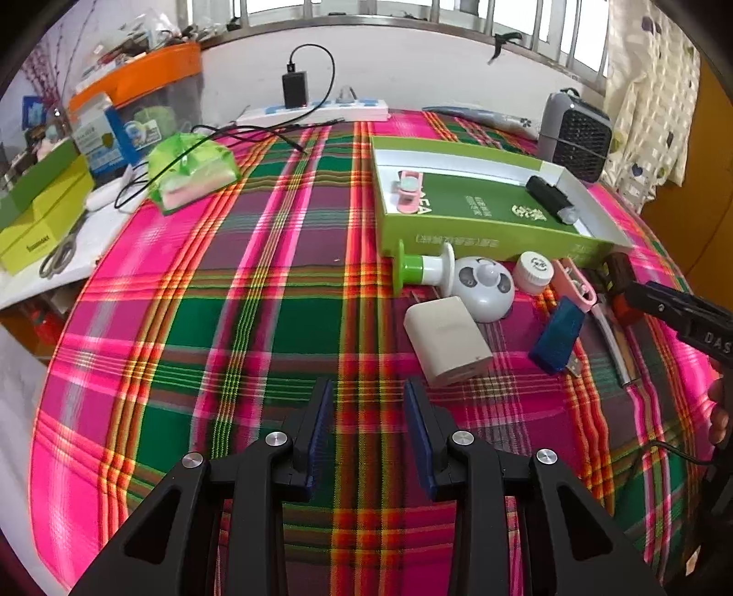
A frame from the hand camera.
Q: Let me know the depth of the spot at pixel (255, 427). Answer in cm. Round it.
A: Looks like 12 cm.
Q: Let me know the depth of the spot at pixel (337, 369). Answer in cm. Round it.
A: Looks like 14 cm.
Q: Let me know the depth of the spot at pixel (487, 238). Answer in cm. Round it.
A: Looks like 17 cm.
Q: Let me know the depth of the spot at pixel (584, 227). Answer in cm. Round it.
A: Looks like 23 cm.
Q: Let me know the depth of the spot at pixel (253, 543). Answer in cm. Round it.
A: Looks like 4 cm.
Q: Let me know the depth of the spot at pixel (311, 475). Answer in cm. Round it.
A: Looks like 7 cm.
Q: Depth reading at the spot at pixel (281, 123) (cm)? Round it.
A: Roughly 37 cm.
